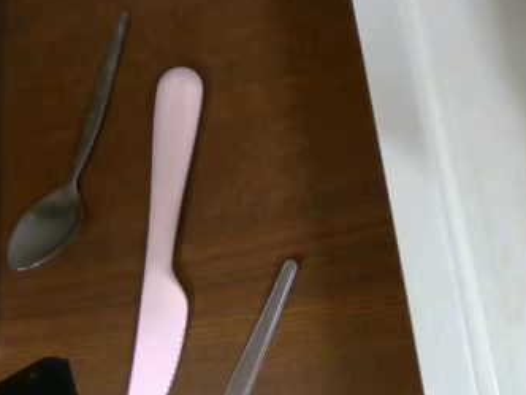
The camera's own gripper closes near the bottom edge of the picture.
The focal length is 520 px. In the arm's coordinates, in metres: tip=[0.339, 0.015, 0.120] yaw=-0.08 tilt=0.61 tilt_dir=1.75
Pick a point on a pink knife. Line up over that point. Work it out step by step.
Pink knife: at (179, 89)
Where the gripper would land: (375, 318)
Offset right in the image ≈ -0.092 m
Offset up in the image ≈ 0.106 m
Image right, in the arm's axes = (cos(yaw), sin(yaw)) = (cos(-0.08), sin(-0.08)) = (0.997, -0.080)
Image up, in the arm's axes = (-sin(yaw), cos(yaw)) = (0.080, 0.997)
Move = offset right * image right + offset up * image up = -0.092 * (0.997, -0.080) + 0.106 * (0.080, 0.997) = (-0.083, 0.113) m
Goal = tip + move = (0.339, 0.015) + (-0.083, 0.113) = (0.256, 0.128) m
Distance to move = sqrt((-0.083)^2 + 0.113^2) = 0.140 m
Lined up before the move (within 0.02 m)? 0.140 >= 0.02, so no
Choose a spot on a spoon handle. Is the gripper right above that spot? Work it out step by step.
Spoon handle: at (108, 70)
Where the gripper would land: (375, 318)
Offset right in the image ≈ -0.133 m
Offset up in the image ≈ 0.119 m
Image right, in the arm's axes = (cos(yaw), sin(yaw)) = (cos(-0.08), sin(-0.08)) = (0.997, -0.080)
Image up, in the arm's axes = (-sin(yaw), cos(yaw)) = (0.080, 0.997)
Move = offset right * image right + offset up * image up = -0.133 * (0.997, -0.080) + 0.119 * (0.080, 0.997) = (-0.123, 0.129) m
Goal = tip + move = (0.339, 0.015) + (-0.123, 0.129) = (0.216, 0.144) m
Distance to move = sqrt((-0.123)^2 + 0.129^2) = 0.178 m
Lined up (within 0.02 m)? 0.178 >= 0.02, so no
